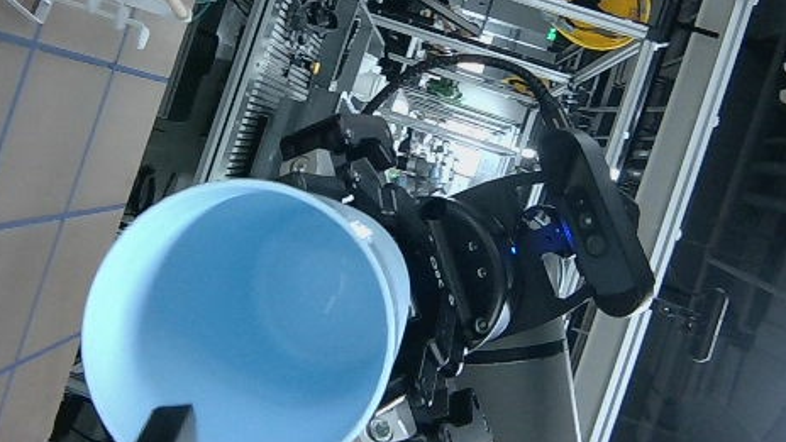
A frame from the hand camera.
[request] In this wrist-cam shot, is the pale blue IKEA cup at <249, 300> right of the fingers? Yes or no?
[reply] no
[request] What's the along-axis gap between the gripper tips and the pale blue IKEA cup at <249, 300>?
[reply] 11.0 cm
